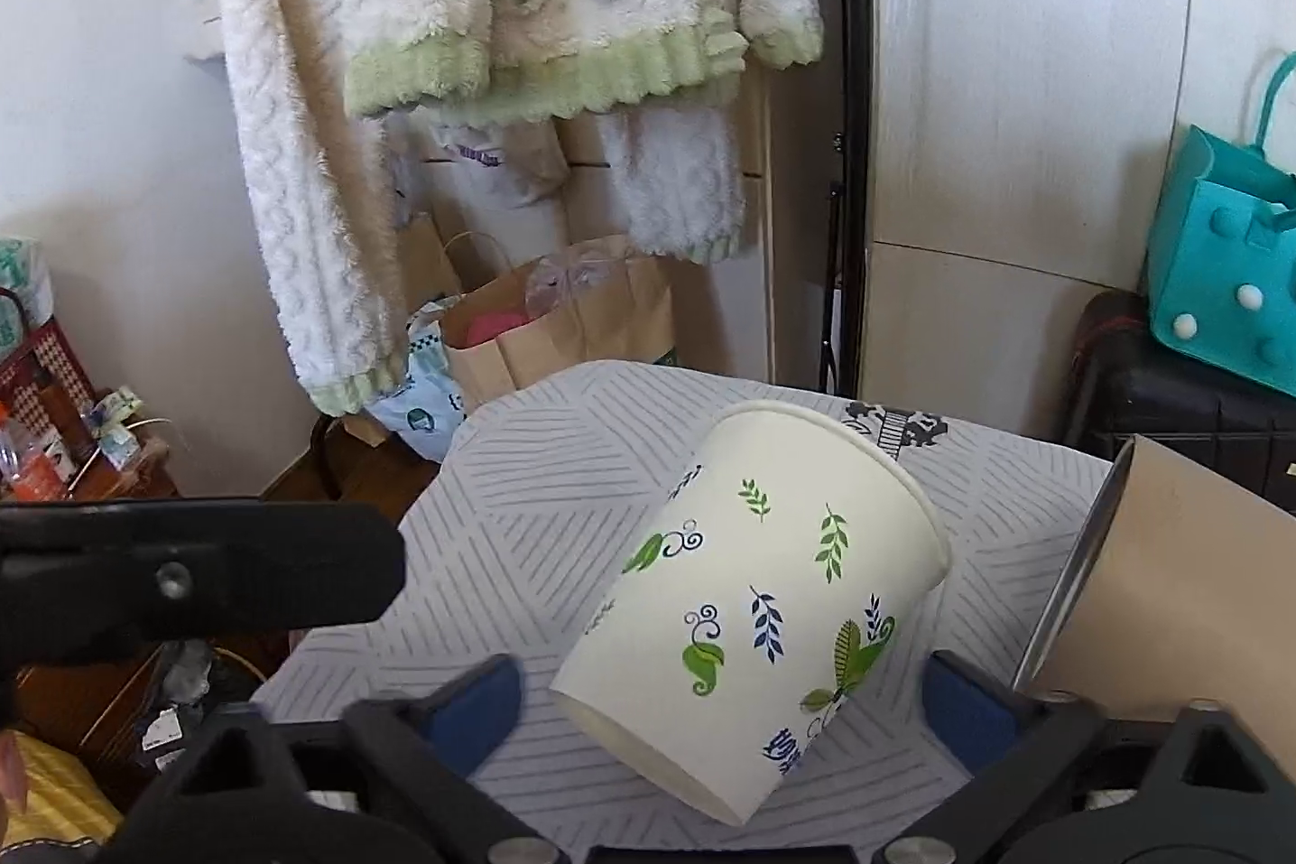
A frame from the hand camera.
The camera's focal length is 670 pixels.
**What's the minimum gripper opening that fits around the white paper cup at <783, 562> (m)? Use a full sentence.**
Side to side, the width of the white paper cup at <783, 562> is about 0.058 m.

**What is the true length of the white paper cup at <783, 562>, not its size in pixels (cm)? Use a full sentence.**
Based on the photo, the length of the white paper cup at <783, 562> is estimated at 8.4 cm.

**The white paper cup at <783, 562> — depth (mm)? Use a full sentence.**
The distance between the lens and the white paper cup at <783, 562> is 133 mm.

